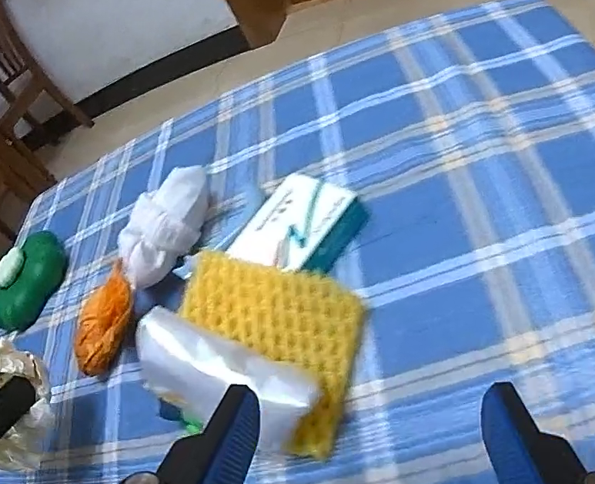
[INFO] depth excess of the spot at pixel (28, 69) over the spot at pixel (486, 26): 158 centimetres
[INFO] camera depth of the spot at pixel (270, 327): 20 centimetres
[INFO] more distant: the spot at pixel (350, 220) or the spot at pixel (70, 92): the spot at pixel (70, 92)
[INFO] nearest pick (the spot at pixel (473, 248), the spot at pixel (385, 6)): the spot at pixel (473, 248)
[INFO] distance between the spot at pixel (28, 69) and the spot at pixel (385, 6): 164 centimetres
